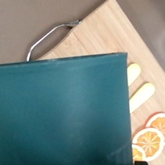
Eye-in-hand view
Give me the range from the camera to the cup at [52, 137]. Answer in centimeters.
The camera is 10.4 cm from the cup at [52, 137].
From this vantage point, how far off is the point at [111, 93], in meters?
Maybe 0.113 m.
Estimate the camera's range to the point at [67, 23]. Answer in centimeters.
It's 40.3 cm away.
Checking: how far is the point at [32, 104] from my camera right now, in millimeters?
Roughly 102 mm from the viewpoint.
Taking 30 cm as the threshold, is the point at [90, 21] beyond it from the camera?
yep
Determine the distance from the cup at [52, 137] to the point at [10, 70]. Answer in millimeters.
roughly 30 mm
